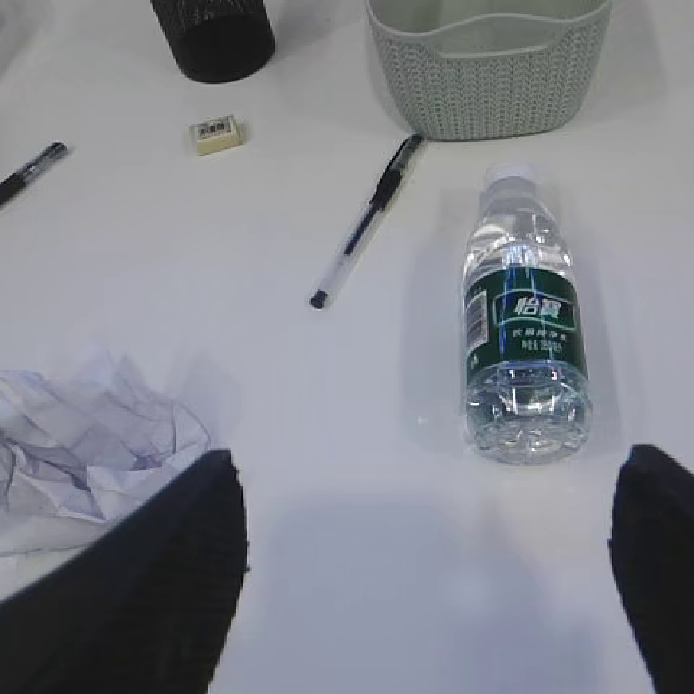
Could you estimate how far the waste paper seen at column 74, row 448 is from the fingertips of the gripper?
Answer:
~263 millimetres
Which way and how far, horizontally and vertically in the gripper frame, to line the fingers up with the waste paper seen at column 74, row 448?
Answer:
156 millimetres to the left, 115 millimetres down
